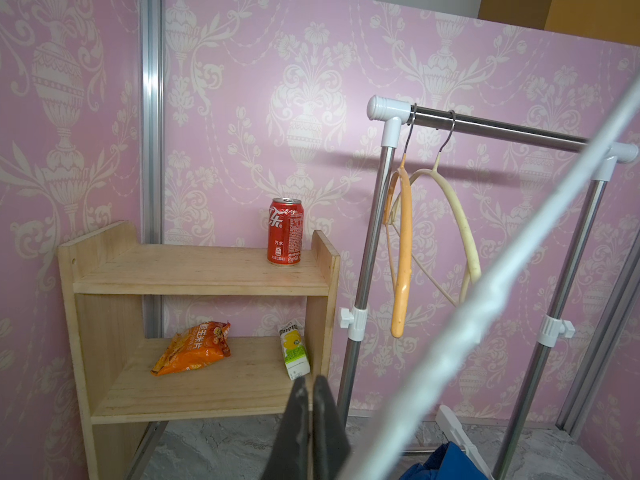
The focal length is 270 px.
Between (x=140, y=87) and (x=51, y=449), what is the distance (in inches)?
23.91

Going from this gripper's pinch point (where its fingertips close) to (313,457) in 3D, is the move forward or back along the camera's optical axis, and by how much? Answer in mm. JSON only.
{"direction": "back", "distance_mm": 24}

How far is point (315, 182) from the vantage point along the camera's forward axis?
0.632 meters

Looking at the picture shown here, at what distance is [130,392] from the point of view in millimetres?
474

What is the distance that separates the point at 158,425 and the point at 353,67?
893 mm

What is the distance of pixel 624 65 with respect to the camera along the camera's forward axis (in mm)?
612

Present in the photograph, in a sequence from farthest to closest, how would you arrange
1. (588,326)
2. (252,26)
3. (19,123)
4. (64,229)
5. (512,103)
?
(588,326), (512,103), (252,26), (64,229), (19,123)

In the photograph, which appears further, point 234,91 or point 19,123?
point 234,91

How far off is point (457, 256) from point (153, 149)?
0.753 m

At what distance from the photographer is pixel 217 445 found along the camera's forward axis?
2.020 ft

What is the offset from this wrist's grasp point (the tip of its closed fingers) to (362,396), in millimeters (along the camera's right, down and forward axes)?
(123, 373, 692)

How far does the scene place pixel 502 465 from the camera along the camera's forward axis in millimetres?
579

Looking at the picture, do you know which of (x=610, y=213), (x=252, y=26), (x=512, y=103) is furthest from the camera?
(x=610, y=213)

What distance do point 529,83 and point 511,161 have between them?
0.518 feet

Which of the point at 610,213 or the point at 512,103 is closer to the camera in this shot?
the point at 512,103

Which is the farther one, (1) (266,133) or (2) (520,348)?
(2) (520,348)

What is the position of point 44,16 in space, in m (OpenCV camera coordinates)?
(-0.345, -0.262, 0.320)

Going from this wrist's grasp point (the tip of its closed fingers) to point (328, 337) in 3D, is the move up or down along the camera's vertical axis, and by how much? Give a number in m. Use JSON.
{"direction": "down", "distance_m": 0.107}

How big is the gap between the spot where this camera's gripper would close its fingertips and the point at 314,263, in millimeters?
445

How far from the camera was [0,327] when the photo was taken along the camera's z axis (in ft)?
1.022

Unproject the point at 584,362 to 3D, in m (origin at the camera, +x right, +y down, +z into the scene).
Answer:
(0.764, 0.330, 0.810)

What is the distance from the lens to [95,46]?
404 millimetres

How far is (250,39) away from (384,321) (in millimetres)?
701

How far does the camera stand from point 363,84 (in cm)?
58.7

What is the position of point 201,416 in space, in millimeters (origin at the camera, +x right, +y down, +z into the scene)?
(-204, 283, 459)

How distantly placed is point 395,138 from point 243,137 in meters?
0.369

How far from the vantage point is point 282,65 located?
566 mm
